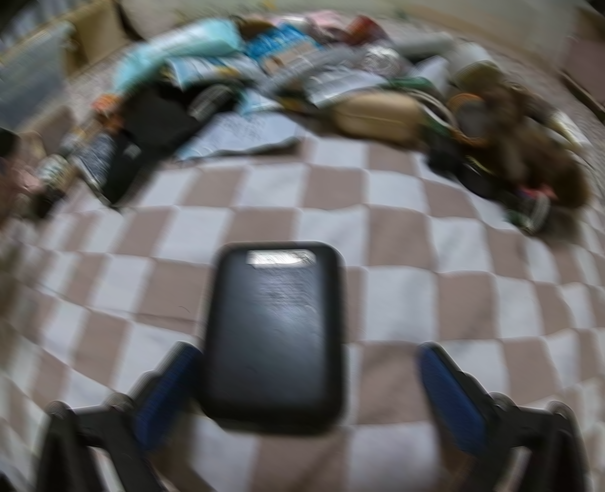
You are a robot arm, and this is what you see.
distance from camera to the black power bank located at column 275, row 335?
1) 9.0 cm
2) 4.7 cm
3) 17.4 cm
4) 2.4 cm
1
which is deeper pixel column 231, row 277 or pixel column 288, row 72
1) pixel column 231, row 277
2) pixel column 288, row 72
2
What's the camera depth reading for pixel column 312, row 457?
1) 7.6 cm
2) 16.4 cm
1
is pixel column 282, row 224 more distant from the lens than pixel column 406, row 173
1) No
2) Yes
1
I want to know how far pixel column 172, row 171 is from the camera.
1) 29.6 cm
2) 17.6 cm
2
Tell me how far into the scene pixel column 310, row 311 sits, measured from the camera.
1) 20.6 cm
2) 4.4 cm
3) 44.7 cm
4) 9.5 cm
4
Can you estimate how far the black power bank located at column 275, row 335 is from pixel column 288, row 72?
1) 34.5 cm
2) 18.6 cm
2
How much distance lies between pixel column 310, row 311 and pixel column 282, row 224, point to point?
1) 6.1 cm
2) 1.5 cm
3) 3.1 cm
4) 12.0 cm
1
